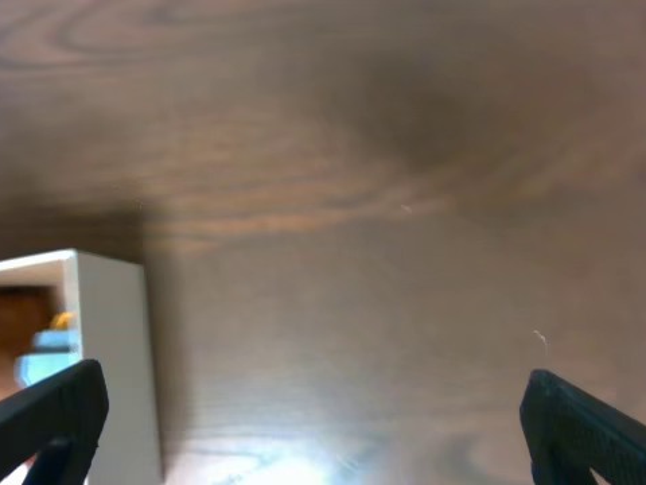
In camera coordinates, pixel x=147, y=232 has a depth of 15.5 in.
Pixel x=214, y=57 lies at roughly 16.6 in from the camera.
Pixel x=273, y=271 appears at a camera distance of 14.9 in.
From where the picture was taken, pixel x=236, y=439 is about 14.0 in away.
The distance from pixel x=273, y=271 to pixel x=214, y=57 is 8.6 in.
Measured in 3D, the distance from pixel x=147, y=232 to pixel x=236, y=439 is 7.8 in.
